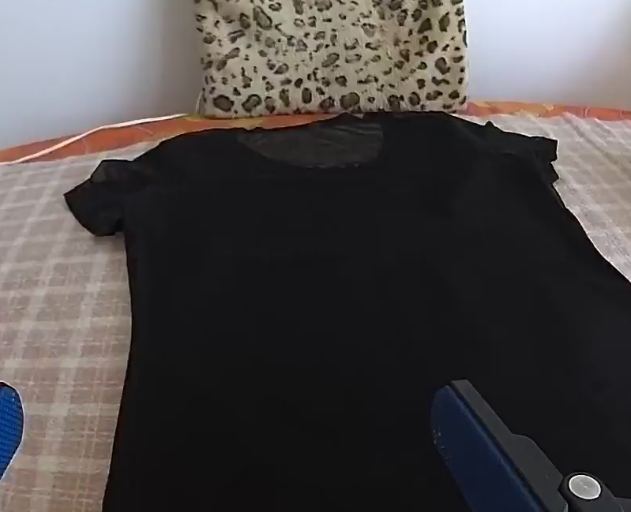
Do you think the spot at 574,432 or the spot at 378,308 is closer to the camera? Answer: the spot at 574,432
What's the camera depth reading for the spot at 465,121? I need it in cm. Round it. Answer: around 63 centimeters
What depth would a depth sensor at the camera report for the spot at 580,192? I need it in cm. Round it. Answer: around 51 centimeters
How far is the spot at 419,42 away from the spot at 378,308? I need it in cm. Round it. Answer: around 46 centimeters
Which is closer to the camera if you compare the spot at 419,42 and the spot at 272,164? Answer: the spot at 272,164
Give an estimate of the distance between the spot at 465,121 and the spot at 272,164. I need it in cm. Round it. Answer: around 29 centimeters
